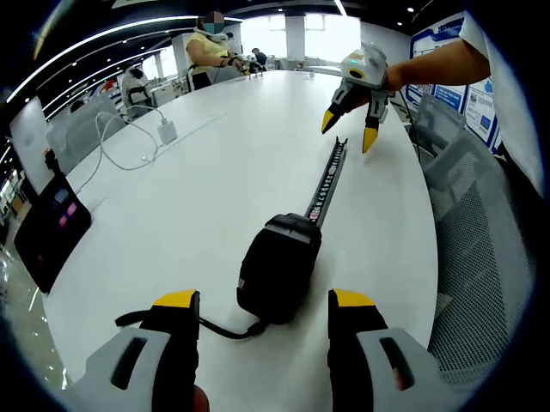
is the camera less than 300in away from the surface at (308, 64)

yes

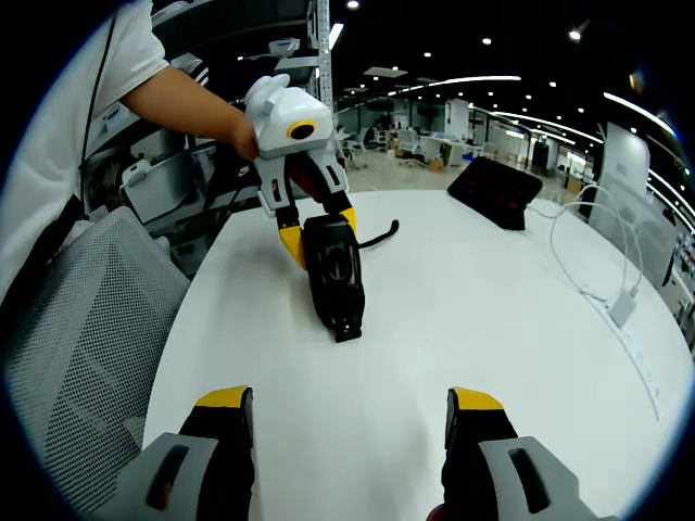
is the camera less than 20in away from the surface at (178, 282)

yes

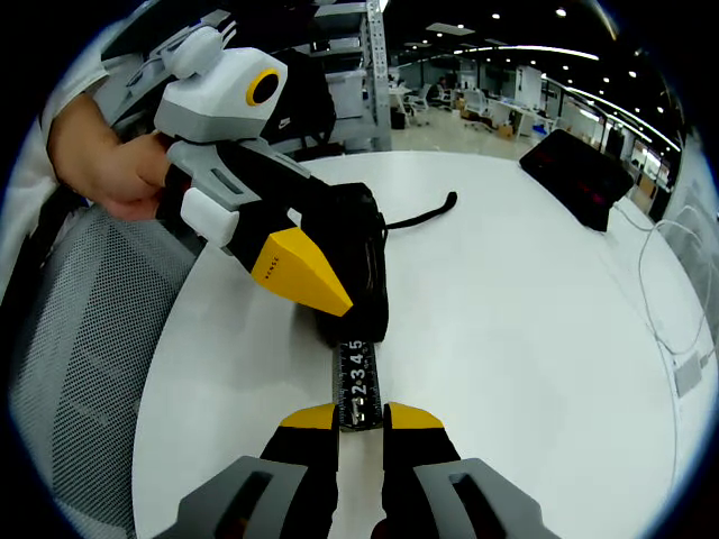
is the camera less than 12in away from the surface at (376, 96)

no

